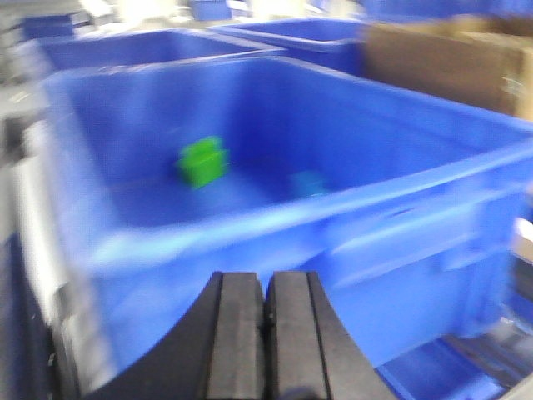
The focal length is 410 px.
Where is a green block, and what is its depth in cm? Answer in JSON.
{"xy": [202, 161], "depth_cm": 56.9}
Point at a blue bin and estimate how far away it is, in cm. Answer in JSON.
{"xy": [276, 221], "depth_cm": 21.3}
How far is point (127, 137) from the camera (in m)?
0.562
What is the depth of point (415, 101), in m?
0.392
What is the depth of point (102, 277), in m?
0.188
